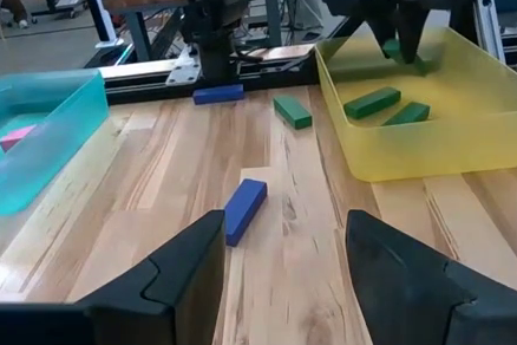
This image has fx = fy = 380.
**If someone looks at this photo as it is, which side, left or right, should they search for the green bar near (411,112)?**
Right.

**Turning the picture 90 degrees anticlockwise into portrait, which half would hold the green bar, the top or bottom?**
Top.

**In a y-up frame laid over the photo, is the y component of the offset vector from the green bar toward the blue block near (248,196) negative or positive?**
Negative.

